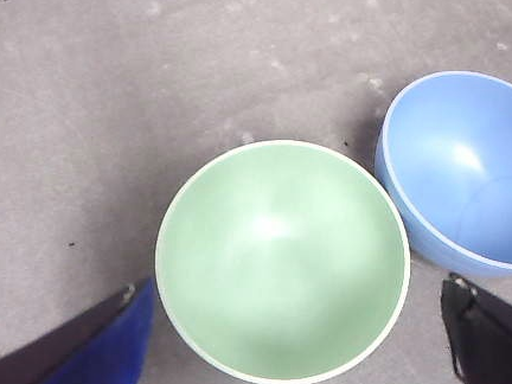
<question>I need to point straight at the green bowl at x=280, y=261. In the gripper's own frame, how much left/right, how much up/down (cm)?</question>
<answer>Move 1.4 cm left and 12.2 cm down.</answer>
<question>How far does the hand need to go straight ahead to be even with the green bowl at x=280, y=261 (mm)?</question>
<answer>239 mm or so.</answer>
